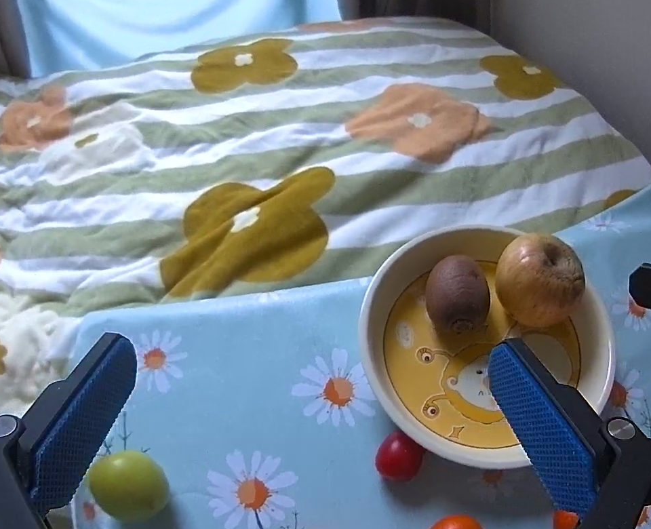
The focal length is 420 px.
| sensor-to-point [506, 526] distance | 22 centimetres. |
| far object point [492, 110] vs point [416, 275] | Point [492, 110]. |
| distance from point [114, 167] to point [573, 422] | 84 centimetres. |
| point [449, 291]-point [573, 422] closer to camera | Point [573, 422]. |
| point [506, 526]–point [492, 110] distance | 81 centimetres. |
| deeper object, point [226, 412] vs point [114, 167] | Point [114, 167]. |
